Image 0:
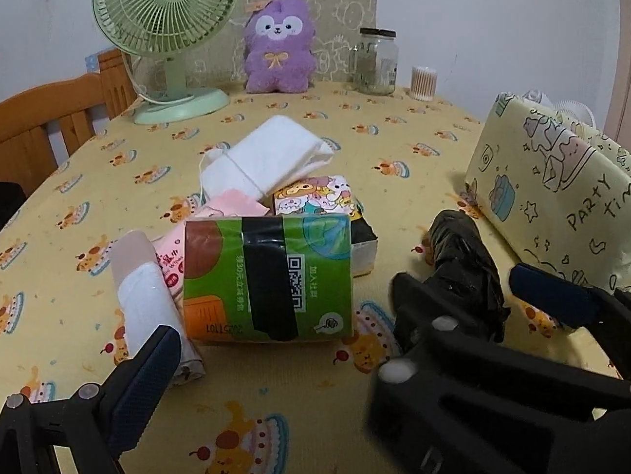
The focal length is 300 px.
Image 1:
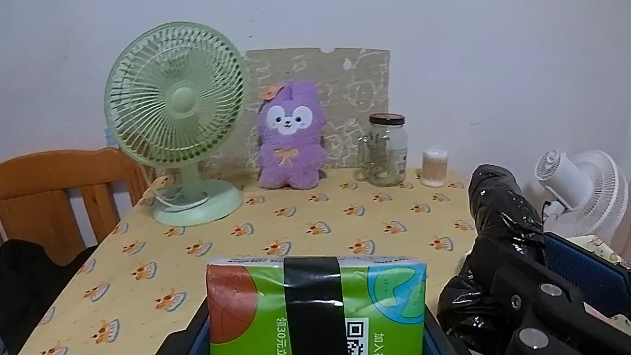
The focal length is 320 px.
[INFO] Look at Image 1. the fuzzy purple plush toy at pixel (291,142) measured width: 12.4 centimeters
